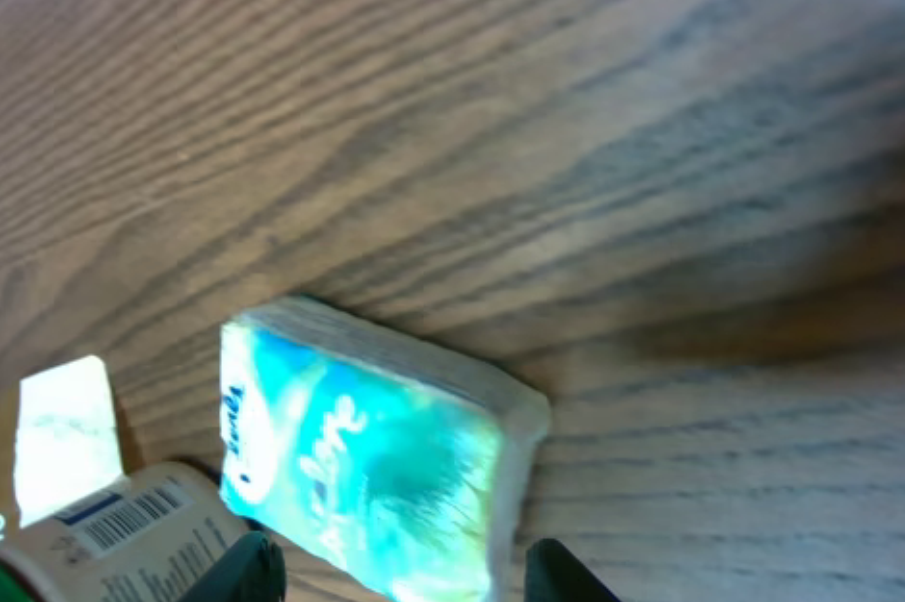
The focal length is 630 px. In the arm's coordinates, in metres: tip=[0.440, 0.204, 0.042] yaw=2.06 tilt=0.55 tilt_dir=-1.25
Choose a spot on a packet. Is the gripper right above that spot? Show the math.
Packet: at (382, 429)
Spot straight below the gripper: (480, 500)
Offset right in the image ≈ -0.020 m
Offset up in the image ≈ 0.009 m
Image right, in the arm's axes = (cos(yaw), sin(yaw)) = (cos(2.06), sin(2.06)) = (-0.470, 0.883)
Image up, in the arm's axes = (-sin(yaw), cos(yaw)) = (-0.883, -0.470)
Move = offset right · image right + offset up · image up = -0.020 · (-0.470, 0.883) + 0.009 · (-0.883, -0.470) = (0.001, -0.022) m
Goal = tip + move = (0.440, 0.204) + (0.001, -0.022) = (0.441, 0.182) m
Length of the move = √(0.001² + (-0.022)²) = 0.022 m
Lined up (within 0.02 m)? 0.022 ≥ 0.02, so no
